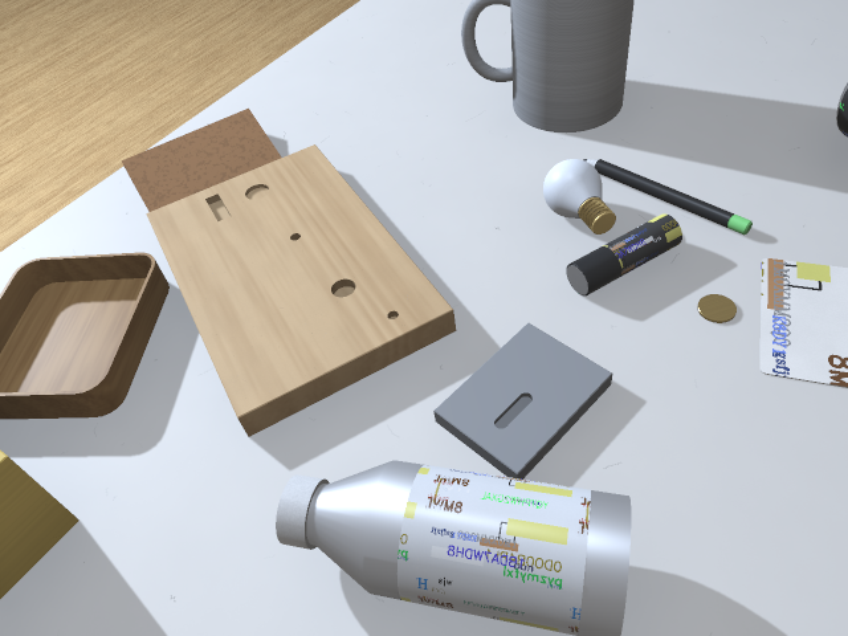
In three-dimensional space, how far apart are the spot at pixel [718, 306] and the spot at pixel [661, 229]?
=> About 55 mm.
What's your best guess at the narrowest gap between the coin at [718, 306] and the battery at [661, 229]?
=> About 36 mm.
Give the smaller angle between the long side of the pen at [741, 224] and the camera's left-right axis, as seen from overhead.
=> About 44 deg.
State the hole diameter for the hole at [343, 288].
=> About 15 mm.
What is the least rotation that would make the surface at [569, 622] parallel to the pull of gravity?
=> About 12 deg.
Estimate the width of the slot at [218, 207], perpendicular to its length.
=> About 9 mm.
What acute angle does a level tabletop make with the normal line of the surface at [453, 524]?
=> About 78 deg.
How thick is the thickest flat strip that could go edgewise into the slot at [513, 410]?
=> About 7 mm.
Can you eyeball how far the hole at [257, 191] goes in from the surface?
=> About 3 mm.
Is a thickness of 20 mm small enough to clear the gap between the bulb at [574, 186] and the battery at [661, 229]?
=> No.
